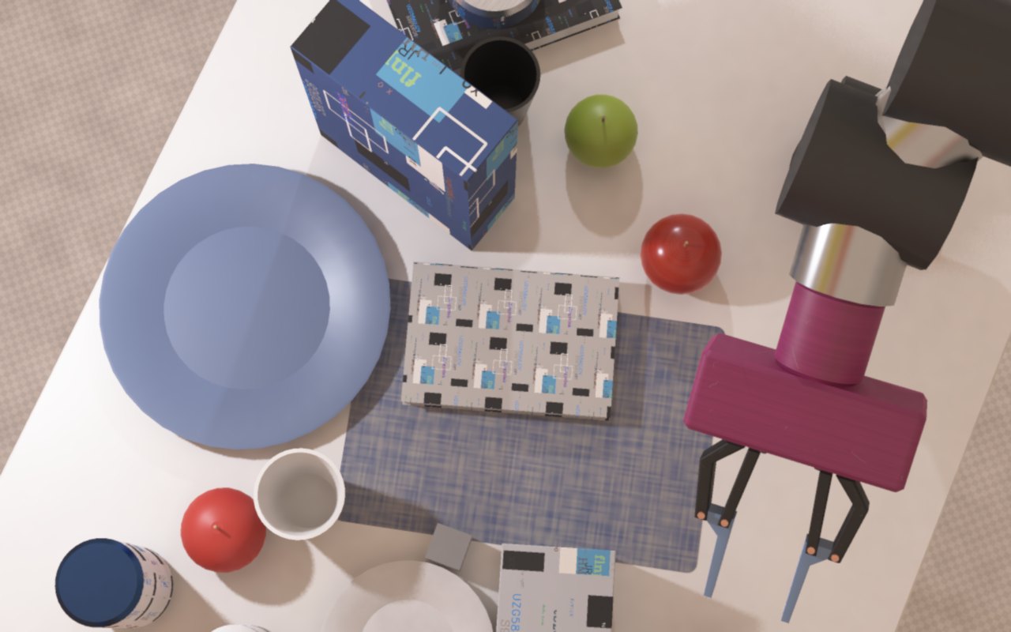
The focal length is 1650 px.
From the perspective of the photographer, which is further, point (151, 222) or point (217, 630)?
point (151, 222)

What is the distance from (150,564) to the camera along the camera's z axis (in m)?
1.262

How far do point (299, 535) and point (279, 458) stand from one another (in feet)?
0.202

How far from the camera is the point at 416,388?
134.9 cm

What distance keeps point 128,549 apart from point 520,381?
0.341 meters

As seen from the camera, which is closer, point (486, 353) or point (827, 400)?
point (827, 400)

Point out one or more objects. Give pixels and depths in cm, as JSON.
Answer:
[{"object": "block", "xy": [449, 547], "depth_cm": 131.5}, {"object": "can", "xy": [113, 584], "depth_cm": 121.7}]

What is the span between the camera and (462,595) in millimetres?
1323

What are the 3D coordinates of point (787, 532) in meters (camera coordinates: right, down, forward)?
(0.231, 0.178, 1.349)

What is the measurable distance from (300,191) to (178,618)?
0.366 m

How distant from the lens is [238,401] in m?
1.358

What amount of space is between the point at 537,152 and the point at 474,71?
0.307 feet

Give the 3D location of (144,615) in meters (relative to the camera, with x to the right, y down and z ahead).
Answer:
(-0.279, 0.232, 1.272)

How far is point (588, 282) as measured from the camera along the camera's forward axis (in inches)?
53.79

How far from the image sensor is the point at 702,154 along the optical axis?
1409 millimetres

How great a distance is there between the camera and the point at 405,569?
52.21 inches

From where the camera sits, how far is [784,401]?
97.6cm
